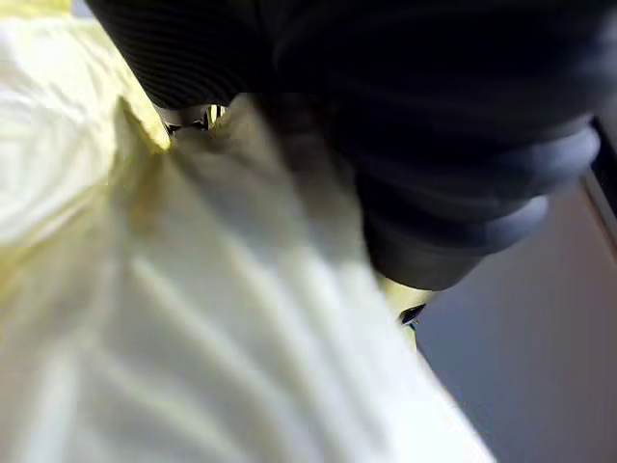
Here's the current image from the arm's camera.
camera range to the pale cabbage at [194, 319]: 59 mm
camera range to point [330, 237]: 66 mm
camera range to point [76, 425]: 51 mm
